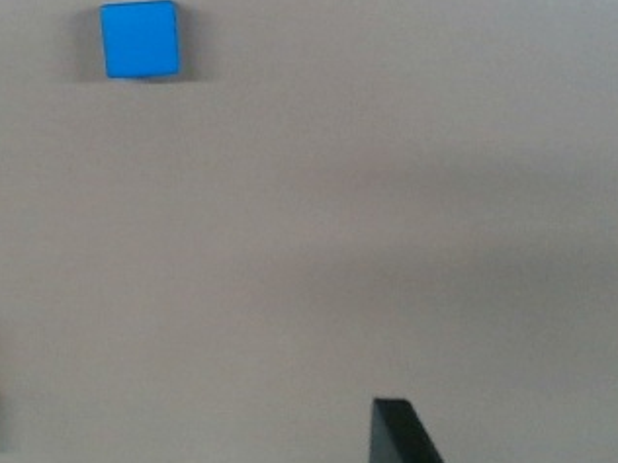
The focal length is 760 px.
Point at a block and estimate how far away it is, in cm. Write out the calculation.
Pixel: (137, 30)
Edges: (137, 3), (144, 77)
Span in the image = sqrt((144 - 137)**2 + (77 - 3)**2) = 74 px
True span ~ 5.0 cm
Depth = focal length * true span / span in the image = 760 * 5.0 / 74 = 51.4 cm
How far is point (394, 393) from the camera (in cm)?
62.6
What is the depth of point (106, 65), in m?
0.516
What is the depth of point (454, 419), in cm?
63.1
